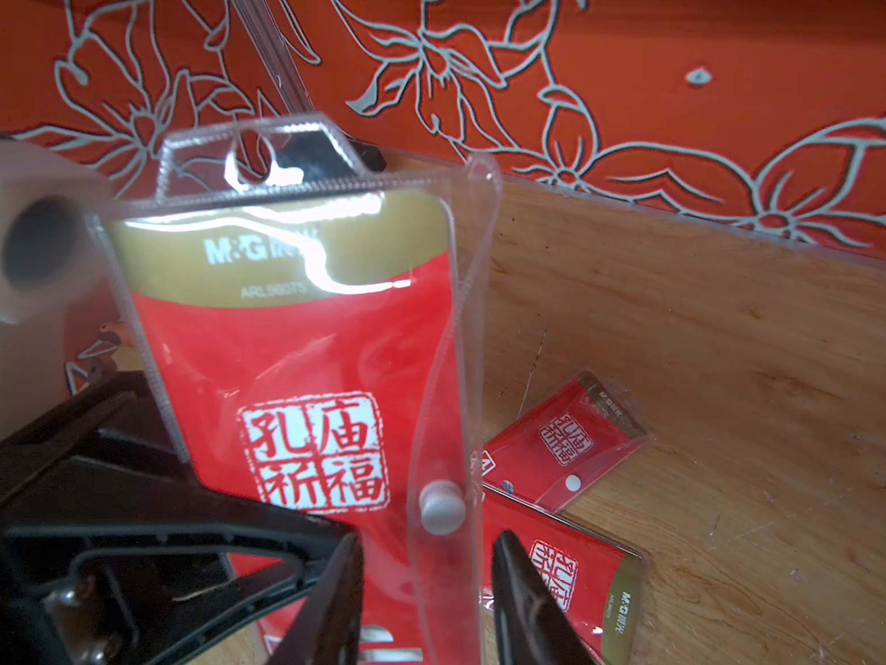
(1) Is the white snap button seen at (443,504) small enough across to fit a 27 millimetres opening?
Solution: Yes
